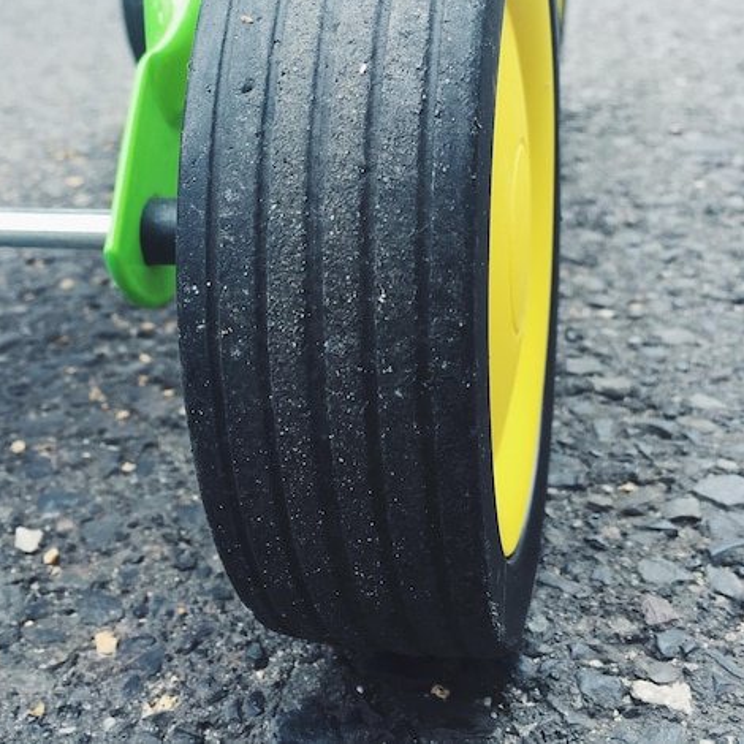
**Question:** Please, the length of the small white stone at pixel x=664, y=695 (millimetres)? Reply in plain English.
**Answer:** around 13 millimetres

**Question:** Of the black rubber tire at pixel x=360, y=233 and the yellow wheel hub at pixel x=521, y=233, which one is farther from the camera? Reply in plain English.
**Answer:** That would be the yellow wheel hub.

